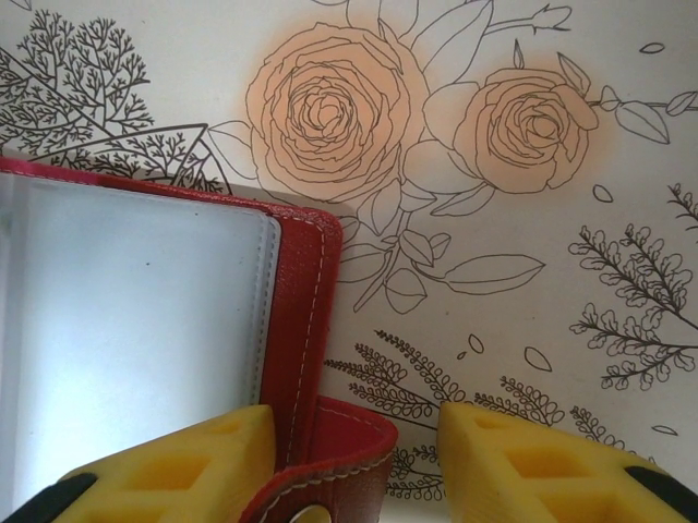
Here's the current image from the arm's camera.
What depth does the camera see point column 556, row 434 at? Use millimetres. Digits only. -> 73
What depth does the camera see point column 170, row 187 at? Use millimetres. Digits only. -> 98
What depth does the camera see point column 85, row 174 at? Use millimetres. Digits only. -> 98
What depth does the camera see point column 237, row 158 at? Use millimetres. Digits only. -> 97
What depth does the camera see point column 406, row 23 at? Use millimetres. Digits only. -> 90
What depth does the camera see point column 233, row 201 at? Use millimetres. Digits only. -> 96
Estimate the camera's range to point column 508, row 474. Use millimetres. Digits only. -> 62
Tell me the distance between point column 233, row 201 and point column 406, row 23. Use millimetres. Digits only. -> 54
